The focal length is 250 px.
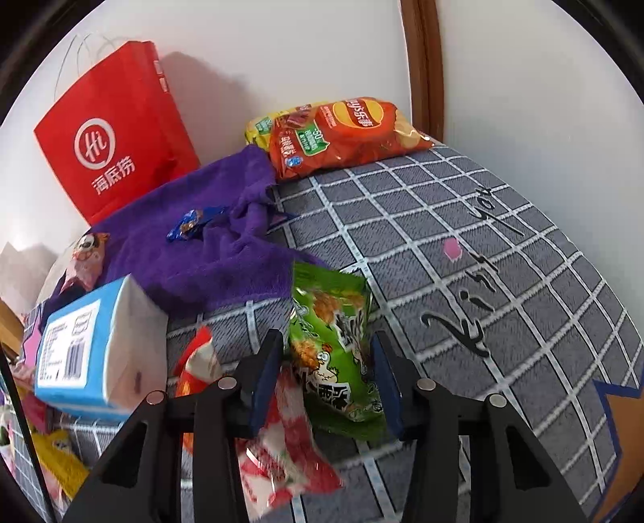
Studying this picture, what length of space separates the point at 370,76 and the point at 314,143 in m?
0.293

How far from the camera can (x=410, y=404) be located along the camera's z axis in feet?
0.218

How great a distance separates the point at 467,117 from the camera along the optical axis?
0.350m

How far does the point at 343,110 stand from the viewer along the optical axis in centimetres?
25.9

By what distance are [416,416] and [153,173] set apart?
0.407 metres

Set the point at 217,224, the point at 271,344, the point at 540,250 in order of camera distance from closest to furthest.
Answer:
1. the point at 271,344
2. the point at 540,250
3. the point at 217,224

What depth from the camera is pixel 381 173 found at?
0.255m

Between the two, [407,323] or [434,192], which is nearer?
[407,323]

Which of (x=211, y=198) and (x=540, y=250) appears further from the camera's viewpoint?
(x=211, y=198)

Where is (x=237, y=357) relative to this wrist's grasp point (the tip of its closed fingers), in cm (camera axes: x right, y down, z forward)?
(-5.9, 1.7, 1.6)

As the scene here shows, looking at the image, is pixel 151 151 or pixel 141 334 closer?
pixel 141 334

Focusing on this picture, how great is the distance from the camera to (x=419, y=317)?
5.54 inches

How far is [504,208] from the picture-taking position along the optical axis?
19.6 centimetres

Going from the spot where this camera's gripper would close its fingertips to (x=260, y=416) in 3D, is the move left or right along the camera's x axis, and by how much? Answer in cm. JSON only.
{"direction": "left", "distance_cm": 2.2}

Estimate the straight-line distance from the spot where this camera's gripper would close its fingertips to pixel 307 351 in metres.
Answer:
0.036

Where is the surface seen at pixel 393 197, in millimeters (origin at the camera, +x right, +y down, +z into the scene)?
(63, -73, 223)

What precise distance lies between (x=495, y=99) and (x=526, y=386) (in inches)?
16.87

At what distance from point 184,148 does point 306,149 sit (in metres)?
0.232

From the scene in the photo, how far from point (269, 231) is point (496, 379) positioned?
0.208 metres

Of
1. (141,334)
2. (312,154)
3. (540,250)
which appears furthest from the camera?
(312,154)

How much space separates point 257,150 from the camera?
262 millimetres

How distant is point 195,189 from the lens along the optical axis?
281 millimetres

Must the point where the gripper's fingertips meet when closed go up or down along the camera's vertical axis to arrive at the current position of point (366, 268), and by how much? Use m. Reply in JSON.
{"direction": "up", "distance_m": 0.041}

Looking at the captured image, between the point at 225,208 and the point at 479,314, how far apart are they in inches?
9.46

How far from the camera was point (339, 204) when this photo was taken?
0.224 metres

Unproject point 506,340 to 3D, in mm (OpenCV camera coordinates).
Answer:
(109, 41, 118)

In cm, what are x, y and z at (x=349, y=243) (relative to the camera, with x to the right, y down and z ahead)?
(1.7, -2.3, 18.9)
